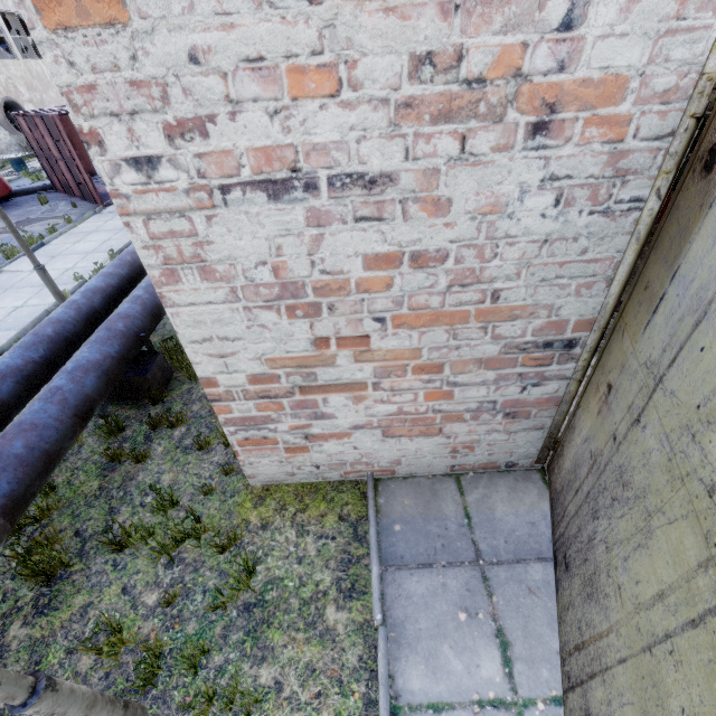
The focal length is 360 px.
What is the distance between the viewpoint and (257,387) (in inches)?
130

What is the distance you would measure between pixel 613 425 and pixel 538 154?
1.91m

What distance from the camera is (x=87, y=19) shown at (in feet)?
5.64

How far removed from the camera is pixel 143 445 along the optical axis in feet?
16.3

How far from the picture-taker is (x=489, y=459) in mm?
4129

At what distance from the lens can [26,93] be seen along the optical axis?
25.3 meters

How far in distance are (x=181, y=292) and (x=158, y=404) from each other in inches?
142

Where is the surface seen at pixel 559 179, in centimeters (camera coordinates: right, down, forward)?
(125, -111, 222)

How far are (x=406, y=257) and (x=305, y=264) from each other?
715 millimetres

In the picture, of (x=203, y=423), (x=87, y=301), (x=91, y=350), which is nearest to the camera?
(x=91, y=350)

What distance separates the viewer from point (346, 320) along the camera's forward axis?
2.86 m

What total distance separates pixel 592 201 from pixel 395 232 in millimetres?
1278

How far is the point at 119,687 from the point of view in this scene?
3.00m

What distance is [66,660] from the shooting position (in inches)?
125

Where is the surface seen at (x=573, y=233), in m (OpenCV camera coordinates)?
(1.47, -0.85, 2.45)

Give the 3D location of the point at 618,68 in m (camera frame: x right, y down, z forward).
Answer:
(1.37, -1.52, 1.88)

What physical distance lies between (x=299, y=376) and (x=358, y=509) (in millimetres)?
1822

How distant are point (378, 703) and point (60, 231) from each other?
1545 cm

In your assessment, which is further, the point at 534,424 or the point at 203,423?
the point at 203,423

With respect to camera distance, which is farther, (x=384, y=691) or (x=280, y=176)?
(x=384, y=691)

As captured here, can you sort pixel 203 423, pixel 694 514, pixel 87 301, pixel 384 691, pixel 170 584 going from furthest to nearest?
pixel 87 301 > pixel 203 423 > pixel 170 584 > pixel 384 691 > pixel 694 514

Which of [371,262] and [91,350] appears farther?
[91,350]

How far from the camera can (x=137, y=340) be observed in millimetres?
5141
